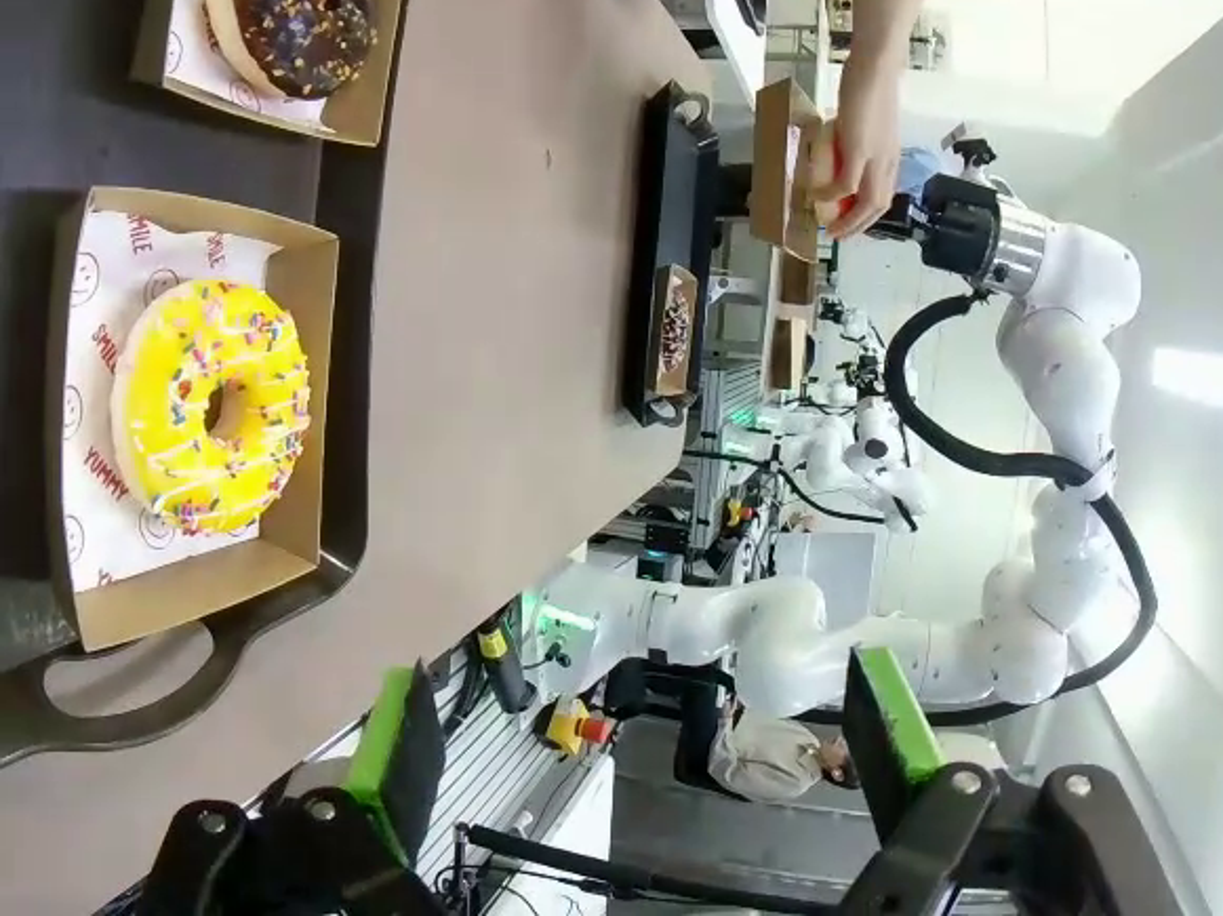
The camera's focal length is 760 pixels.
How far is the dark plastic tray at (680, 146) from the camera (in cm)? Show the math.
Actual span: about 40.2 cm
Opposite edges: (658, 421), (684, 91)
Apparent span = sqrt((684 - 658)^2 + (421 - 91)^2) = 331 px
Distance from the camera = focal length * actual span / apparent span = 760 * 40.2 / 331 = 92.3 cm
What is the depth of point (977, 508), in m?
4.128
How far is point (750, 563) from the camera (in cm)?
302.8
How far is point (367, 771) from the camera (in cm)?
9.6
